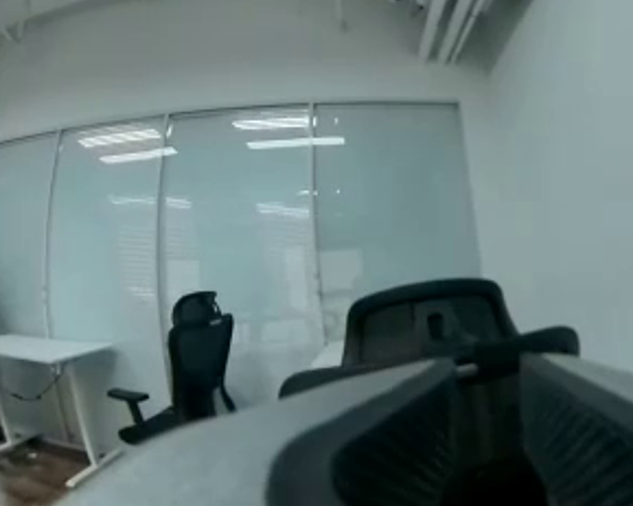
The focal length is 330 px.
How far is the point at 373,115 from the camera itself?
7.011 feet

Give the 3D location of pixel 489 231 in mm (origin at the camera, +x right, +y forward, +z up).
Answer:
(1105, 1963, 124)

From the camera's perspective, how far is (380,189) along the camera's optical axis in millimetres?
2109

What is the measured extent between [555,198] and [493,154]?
76.0 cm

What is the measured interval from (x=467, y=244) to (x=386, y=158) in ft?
2.582

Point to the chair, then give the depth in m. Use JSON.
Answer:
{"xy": [441, 320], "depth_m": 0.482}

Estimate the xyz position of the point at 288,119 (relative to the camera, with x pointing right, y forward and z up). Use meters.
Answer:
(-0.230, 2.229, 0.874)

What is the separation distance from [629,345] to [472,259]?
3.833 ft

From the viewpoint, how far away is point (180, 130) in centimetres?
234.8

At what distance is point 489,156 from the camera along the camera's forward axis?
197.7cm

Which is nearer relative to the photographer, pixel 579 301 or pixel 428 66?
pixel 579 301

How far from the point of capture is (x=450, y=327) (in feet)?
1.526

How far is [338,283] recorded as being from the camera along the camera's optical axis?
6.996ft

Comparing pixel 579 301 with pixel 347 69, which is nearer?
pixel 579 301

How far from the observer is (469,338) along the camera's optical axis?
463 millimetres

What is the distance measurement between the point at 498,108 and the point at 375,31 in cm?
110.2

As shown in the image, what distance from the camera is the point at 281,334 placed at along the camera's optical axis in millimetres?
2182

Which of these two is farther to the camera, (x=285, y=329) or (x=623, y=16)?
(x=285, y=329)
